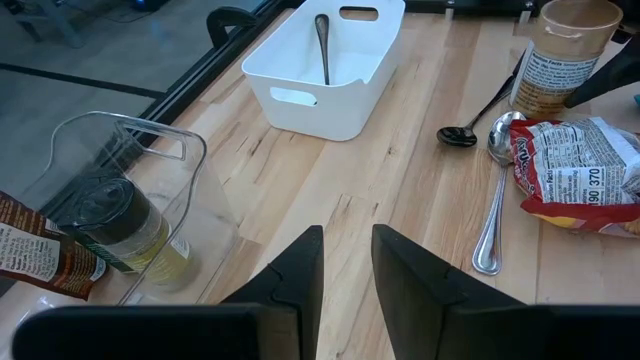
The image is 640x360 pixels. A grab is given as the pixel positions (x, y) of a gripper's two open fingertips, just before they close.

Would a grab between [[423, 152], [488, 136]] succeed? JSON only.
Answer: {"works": false, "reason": "blocked"}

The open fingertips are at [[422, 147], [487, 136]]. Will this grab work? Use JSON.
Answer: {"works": false, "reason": "blocked"}

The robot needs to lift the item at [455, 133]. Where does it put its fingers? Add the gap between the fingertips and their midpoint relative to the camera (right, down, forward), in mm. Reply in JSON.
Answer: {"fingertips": [[426, 157], [482, 127]], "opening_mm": 76, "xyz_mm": [142, -44, 345]}

